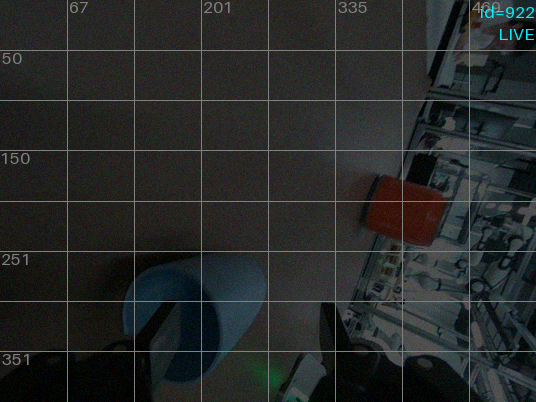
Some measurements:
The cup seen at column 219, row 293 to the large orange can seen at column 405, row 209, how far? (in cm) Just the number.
81.5
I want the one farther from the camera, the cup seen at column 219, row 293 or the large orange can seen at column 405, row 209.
large orange can
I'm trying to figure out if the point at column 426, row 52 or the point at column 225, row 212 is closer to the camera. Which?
point at column 225, row 212
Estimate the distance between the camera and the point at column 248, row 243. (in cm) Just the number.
36.1
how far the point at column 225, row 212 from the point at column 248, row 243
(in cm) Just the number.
7.5
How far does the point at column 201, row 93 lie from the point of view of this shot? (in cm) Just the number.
21.9
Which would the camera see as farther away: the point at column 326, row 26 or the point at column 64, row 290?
point at column 326, row 26
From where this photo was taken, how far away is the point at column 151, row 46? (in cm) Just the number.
17.5
